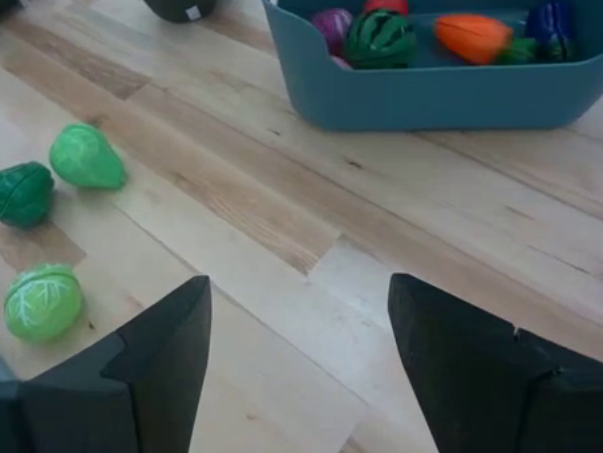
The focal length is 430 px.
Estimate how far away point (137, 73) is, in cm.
45.5
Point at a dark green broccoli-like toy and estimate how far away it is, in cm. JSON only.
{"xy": [17, 186], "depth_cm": 33.2}
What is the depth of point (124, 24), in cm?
51.1
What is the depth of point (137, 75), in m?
0.454
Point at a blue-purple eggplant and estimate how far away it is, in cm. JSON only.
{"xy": [549, 27], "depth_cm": 36.8}
